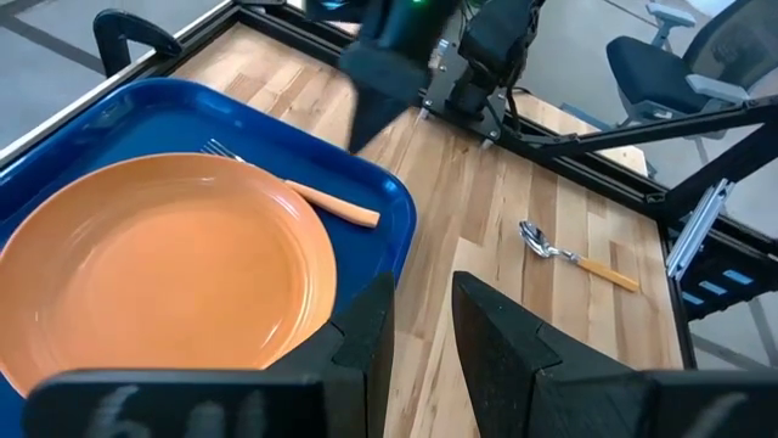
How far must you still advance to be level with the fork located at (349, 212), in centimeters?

32.2

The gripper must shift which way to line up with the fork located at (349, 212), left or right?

left

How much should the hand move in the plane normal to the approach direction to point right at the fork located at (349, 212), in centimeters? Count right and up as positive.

[-5.9, -8.4]

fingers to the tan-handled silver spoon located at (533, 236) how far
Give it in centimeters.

43.9

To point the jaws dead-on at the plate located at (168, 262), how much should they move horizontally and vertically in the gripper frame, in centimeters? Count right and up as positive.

[-21.3, -9.8]

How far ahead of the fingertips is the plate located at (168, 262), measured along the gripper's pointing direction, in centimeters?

22.3

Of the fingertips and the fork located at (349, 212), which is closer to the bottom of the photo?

the fingertips

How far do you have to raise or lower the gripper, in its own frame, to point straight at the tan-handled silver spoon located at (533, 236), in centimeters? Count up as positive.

-13.6

